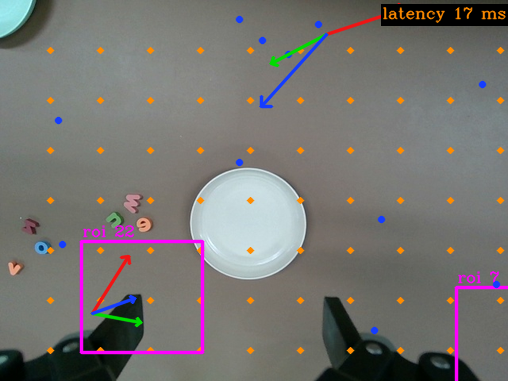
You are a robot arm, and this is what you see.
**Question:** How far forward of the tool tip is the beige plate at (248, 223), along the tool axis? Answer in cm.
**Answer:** 38.0 cm

